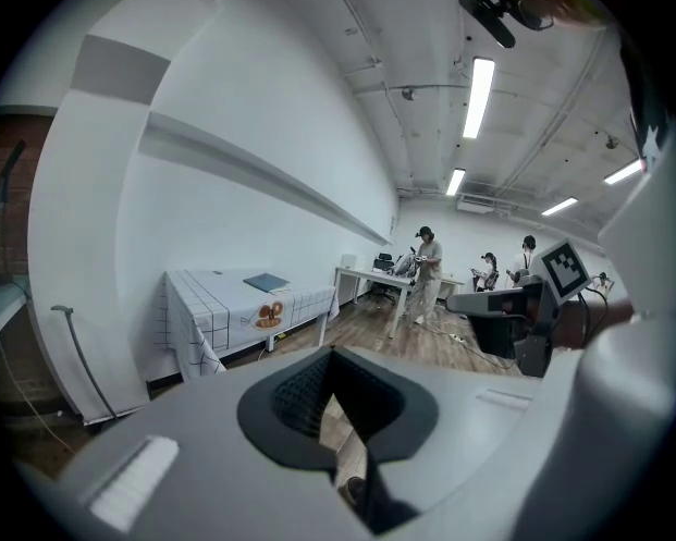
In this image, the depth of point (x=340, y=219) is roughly 209.1 centimetres.
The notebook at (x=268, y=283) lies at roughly 75.9 centimetres from the camera.
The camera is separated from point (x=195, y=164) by 60.9 centimetres.
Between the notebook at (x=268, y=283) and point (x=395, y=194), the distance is 453.0 centimetres.
